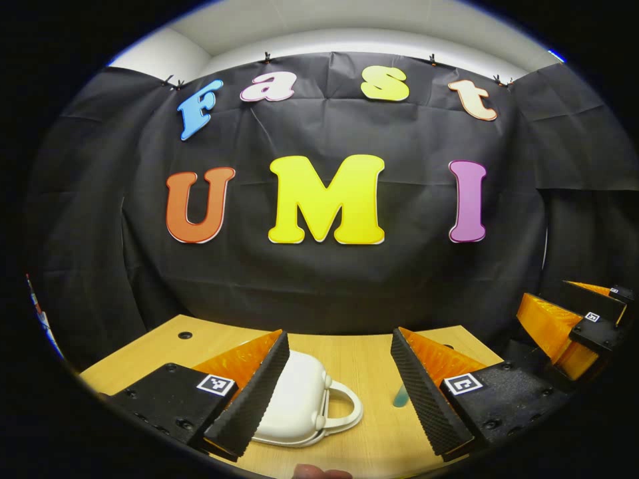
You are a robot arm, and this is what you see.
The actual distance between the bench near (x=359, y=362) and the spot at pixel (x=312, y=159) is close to 66.7 cm.
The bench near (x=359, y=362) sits 47.2 cm from the camera.
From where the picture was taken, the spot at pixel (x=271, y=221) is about 61.4 cm away.
